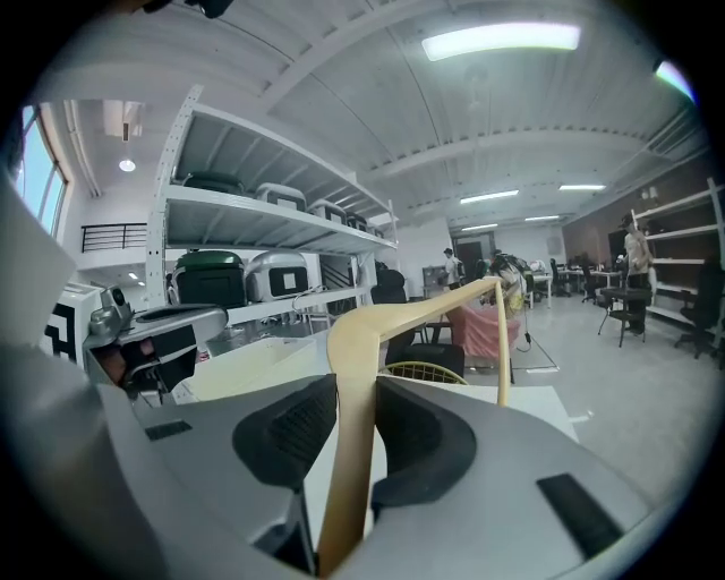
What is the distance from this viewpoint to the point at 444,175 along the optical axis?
8.511ft

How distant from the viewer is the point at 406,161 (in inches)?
84.62

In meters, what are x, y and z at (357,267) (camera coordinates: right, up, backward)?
(-0.003, 0.312, -2.233)

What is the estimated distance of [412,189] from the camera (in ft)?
10.396

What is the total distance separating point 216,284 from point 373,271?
1929 millimetres

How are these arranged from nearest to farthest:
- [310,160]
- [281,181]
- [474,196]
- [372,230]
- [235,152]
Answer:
[235,152] → [310,160] → [281,181] → [372,230] → [474,196]

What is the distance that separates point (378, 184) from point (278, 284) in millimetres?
2953

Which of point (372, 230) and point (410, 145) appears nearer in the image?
point (372, 230)

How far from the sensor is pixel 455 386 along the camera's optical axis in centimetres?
37.9

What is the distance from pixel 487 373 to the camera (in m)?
1.416

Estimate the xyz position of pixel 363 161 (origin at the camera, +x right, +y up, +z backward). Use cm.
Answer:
(8.3, 195.8, -220.5)

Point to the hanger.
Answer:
(352,340)

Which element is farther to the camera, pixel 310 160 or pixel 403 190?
pixel 403 190

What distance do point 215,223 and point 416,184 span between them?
11.230ft

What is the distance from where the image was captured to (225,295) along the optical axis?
23.13 inches

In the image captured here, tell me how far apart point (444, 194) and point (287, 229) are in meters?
3.863

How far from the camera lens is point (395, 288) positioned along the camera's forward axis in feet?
4.519

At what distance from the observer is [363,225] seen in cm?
150.5
